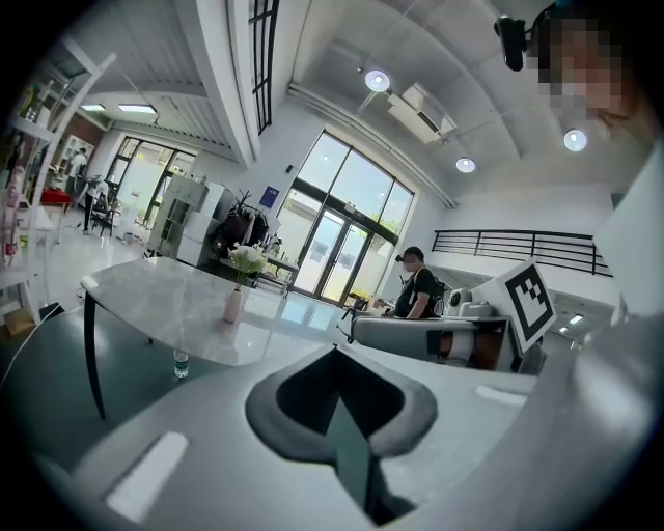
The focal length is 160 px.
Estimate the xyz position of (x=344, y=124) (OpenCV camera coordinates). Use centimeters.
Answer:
(28.4, -381.3, 330.9)

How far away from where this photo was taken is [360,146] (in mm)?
3785

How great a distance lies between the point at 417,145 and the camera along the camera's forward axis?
3.993 m

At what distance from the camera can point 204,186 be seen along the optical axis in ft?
7.908

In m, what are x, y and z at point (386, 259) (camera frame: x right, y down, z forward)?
(1.628, -0.255, 4.744)

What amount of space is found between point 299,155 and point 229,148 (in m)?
1.670

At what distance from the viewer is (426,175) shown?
3946 mm

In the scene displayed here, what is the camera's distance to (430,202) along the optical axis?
467.9cm

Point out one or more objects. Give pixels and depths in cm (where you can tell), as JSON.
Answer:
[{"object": "small bottle", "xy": [183, 363]}, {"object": "vase", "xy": [233, 304], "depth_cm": 50.2}]

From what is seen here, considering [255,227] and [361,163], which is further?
[361,163]

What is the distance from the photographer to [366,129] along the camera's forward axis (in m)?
3.290

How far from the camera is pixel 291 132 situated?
313.6cm

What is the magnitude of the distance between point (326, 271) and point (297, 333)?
11.647ft

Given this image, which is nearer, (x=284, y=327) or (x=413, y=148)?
(x=284, y=327)

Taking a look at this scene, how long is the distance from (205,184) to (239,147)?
1.167 meters

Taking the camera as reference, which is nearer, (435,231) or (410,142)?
(410,142)

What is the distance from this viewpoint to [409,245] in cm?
462.3

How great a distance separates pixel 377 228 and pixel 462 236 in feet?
8.860
